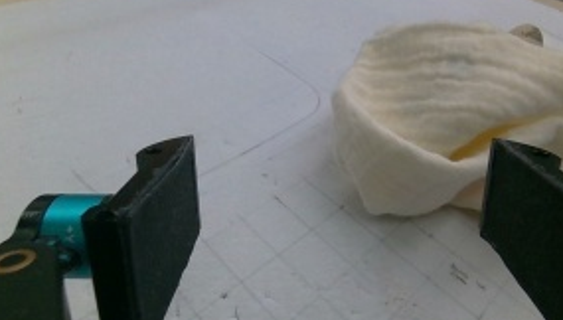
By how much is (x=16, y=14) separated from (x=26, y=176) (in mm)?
171

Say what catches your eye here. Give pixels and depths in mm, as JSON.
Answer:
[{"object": "cloth", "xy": [473, 105], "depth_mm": 161}]

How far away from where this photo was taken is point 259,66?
0.932 ft

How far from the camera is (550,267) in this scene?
0.08 metres

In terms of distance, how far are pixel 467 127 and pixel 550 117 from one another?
0.04 meters

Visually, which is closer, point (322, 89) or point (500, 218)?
point (500, 218)

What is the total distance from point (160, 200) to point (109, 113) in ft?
0.56

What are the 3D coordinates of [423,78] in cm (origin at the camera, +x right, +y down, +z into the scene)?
(5.9, -3.4, 17.4)

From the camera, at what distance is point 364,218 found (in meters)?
0.20

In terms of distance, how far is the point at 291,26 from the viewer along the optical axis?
33.4 centimetres

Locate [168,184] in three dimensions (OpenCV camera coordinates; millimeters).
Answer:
(-22, 5, 85)

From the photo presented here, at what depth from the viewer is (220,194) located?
0.650 ft

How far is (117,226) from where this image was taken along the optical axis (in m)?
0.07

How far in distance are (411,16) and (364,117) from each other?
0.25m

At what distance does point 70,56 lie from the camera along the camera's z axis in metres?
0.27

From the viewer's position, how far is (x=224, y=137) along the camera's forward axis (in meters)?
0.23

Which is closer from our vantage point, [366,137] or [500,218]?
[500,218]

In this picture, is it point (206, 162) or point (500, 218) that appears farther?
point (206, 162)
